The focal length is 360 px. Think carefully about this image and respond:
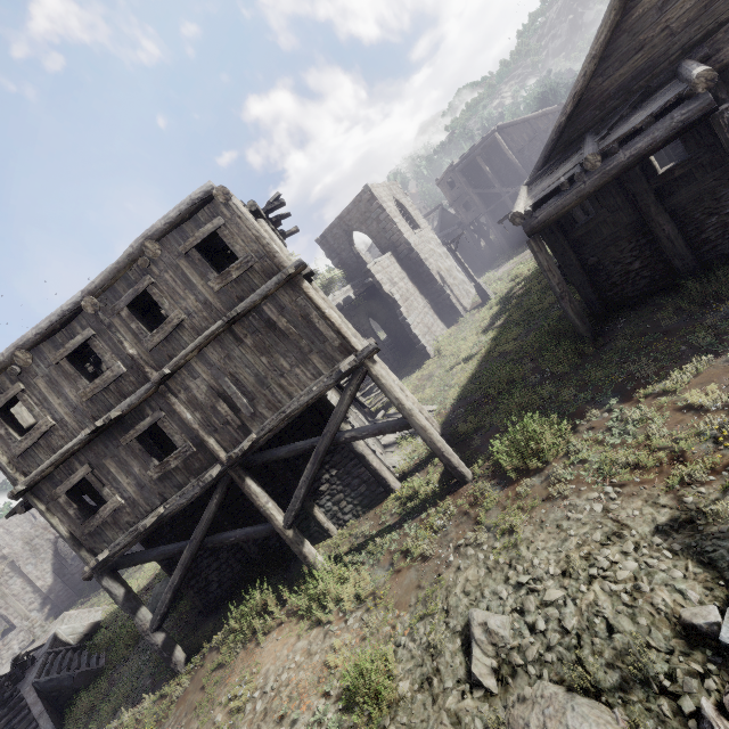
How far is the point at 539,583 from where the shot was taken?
6113 mm

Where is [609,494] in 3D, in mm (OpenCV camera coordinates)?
(4440, 2359, 6594)

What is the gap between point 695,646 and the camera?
4.26m

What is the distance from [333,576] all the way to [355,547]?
129 centimetres

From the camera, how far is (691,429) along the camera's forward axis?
256 inches

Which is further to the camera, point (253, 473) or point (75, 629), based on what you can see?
point (75, 629)

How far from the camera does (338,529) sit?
12266 mm

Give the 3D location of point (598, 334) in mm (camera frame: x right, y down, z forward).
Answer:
(7716, -995, 12016)

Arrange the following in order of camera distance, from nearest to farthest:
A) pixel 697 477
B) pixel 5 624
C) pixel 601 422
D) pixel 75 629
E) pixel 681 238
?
pixel 697 477, pixel 601 422, pixel 681 238, pixel 75 629, pixel 5 624

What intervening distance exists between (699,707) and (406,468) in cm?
930

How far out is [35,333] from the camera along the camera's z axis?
9383mm

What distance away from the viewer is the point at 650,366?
28.8ft

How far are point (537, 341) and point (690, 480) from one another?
904cm

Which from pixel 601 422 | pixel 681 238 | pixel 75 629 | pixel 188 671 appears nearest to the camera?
pixel 601 422

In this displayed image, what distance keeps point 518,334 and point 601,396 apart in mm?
8342

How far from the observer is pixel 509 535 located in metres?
7.38

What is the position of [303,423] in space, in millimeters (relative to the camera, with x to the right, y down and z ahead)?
(-2006, 1931, 12000)

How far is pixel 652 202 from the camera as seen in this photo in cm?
1053

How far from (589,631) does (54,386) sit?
1254 centimetres

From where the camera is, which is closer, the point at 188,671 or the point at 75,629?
the point at 188,671

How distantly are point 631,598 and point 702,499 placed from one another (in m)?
1.91

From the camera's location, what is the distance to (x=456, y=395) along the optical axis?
51.3ft

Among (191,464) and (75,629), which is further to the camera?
(75,629)
